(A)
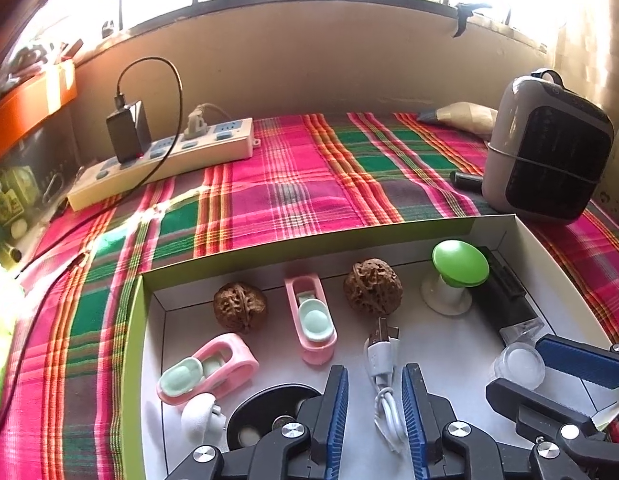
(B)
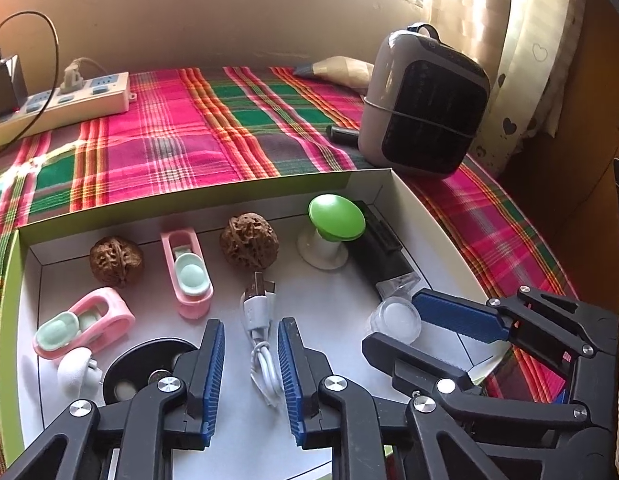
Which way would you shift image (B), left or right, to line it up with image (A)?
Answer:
right
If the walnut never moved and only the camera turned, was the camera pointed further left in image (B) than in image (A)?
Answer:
no
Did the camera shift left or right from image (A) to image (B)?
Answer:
right
